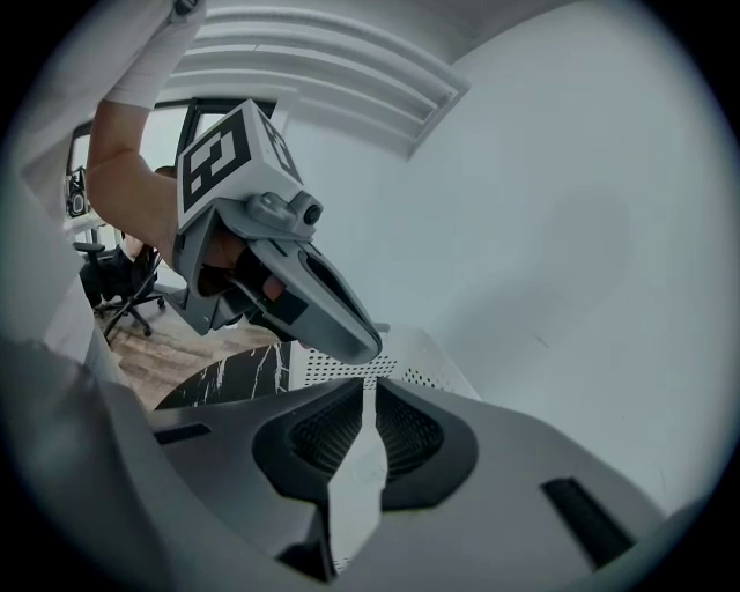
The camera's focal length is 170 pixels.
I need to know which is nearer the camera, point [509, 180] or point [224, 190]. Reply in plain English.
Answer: Point [224, 190], I think.
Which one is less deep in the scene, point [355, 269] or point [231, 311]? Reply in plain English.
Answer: Looks like point [231, 311].
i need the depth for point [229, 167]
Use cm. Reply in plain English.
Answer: I'd say 6.1cm.
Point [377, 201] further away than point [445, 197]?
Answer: Yes.
